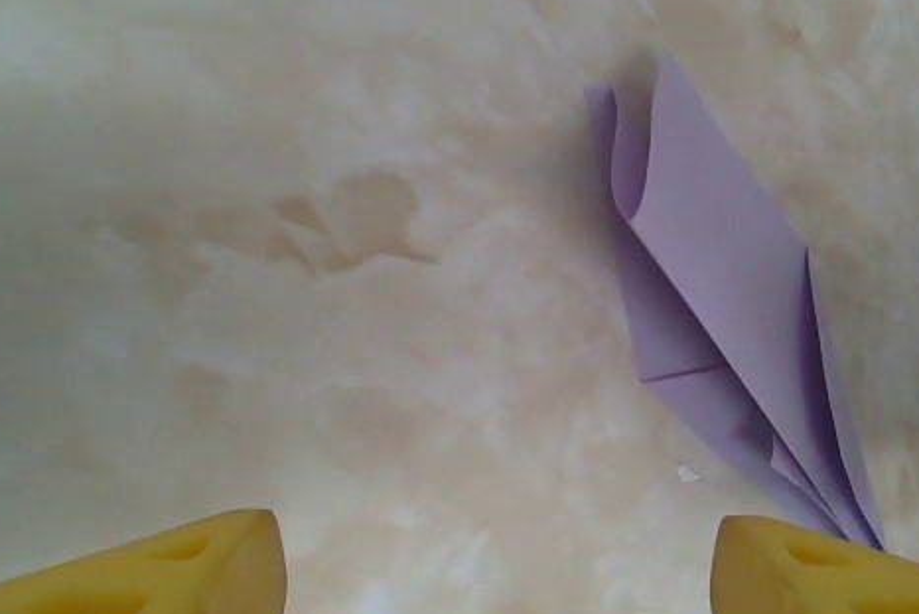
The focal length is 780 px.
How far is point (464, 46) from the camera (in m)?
0.23
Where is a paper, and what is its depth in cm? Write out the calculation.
Location: (726, 322)
Edges: (659, 76), (773, 497)
Apparent size = sqrt((773 - 659)^2 + (497 - 76)^2) = 436 px
Actual size ≈ 14.8 cm
Depth = focal length * actual size / apparent size = 780 * 14.8 / 436 = 26.5 cm
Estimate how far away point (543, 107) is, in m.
0.24
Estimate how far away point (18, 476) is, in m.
0.15
